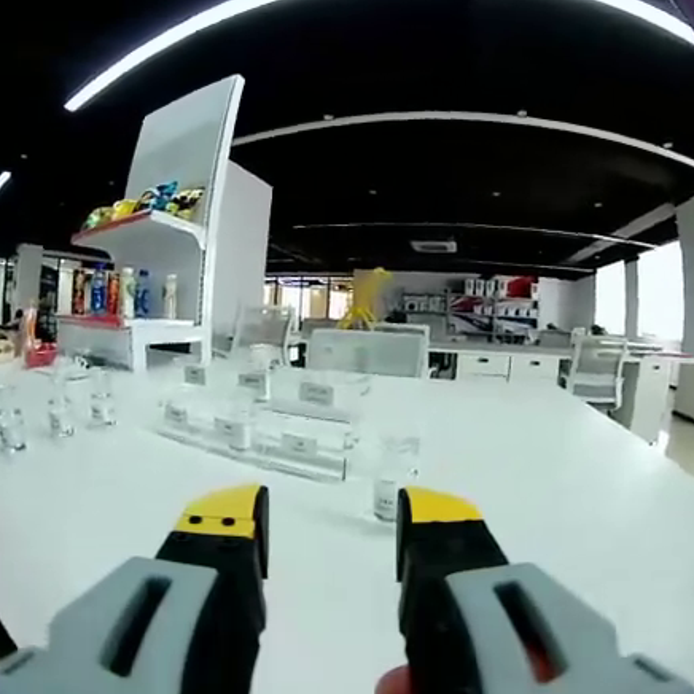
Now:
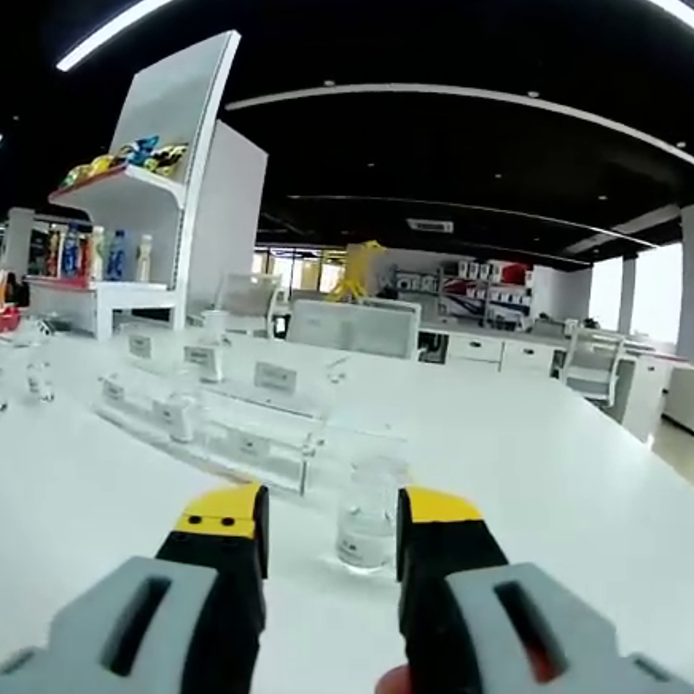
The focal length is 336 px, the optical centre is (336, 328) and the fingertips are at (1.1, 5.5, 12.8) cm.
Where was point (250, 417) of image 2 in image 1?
[299, 425]
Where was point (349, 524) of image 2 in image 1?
[385, 491]
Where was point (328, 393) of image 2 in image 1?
[359, 403]
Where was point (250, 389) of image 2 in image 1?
[297, 403]
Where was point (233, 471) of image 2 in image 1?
[287, 468]
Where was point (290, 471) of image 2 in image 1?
[334, 463]
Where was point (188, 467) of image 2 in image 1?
[251, 467]
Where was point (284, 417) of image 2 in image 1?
[325, 423]
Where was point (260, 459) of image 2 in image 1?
[309, 455]
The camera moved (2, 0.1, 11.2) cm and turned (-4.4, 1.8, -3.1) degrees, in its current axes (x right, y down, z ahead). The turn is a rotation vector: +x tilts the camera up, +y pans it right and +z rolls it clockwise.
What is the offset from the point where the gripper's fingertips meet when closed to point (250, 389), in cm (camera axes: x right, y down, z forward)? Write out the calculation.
In image 1: (297, 403)
Lens distortion: small
Without the rotation = (297, 403) rotated by (4.4, -1.8, 3.1) degrees = (284, 374)
Parallax in x = 284 - 250 = 34 px
Pixels from centre = 284 - 336 = -52 px
Depth = (focal length * move right - pixels from centre * move ahead) / parallax = (336 * 2 - (-52) * 11.2) / 34 = (672 - (-582.4)) / 34 = 1254.4 / 34 = 36.9 cm
Right of the camera ~ -9.8 cm
Down from the camera ~ 6.9 cm
From the fingertips = (right, down, depth) - fingertips = (-9.8, 6.9, 36.9) - (1.1, 5.5, 12.8) = (-10.9, 1.4, 24.1) cm
If I closed now, would that point be between the fingertips? no
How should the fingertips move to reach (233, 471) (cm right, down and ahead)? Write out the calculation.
In image 1: (287, 468)
Lens distortion: too large to triangulate
Depth by eye ~ 31.5 cm
Right of the camera ~ -10.8 cm
Down from the camera ~ 15.0 cm
From the fingertips = (right, down, depth) - fingertips = (-10.8, 15.0, 31.5) - (1.1, 5.5, 12.8) = (-11.9, 9.5, 18.7) cm
If I closed now, would that point be between the fingertips? no
